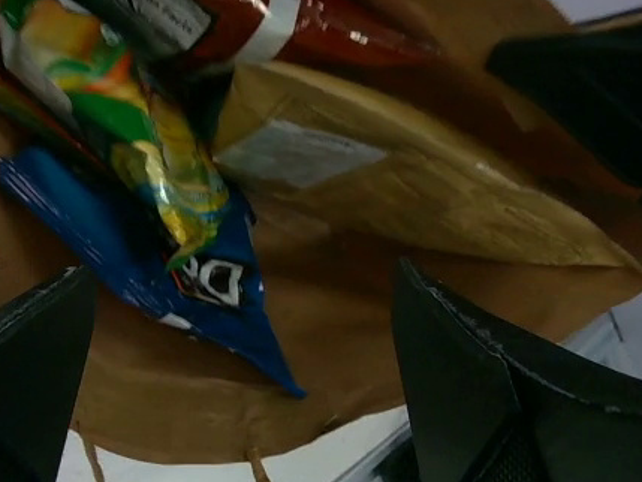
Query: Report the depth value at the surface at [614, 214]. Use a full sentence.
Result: The photo places the surface at [614, 214] at a depth of 28.5 centimeters.
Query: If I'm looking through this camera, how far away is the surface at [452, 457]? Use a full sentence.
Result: From the look of it, the surface at [452, 457] is 10.4 centimeters from the camera.
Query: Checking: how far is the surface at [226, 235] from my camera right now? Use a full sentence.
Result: The estimated depth of the surface at [226, 235] from the camera is 29.3 centimeters.
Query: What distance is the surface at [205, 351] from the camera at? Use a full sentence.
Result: The surface at [205, 351] lies at roughly 27.5 centimeters from the camera.
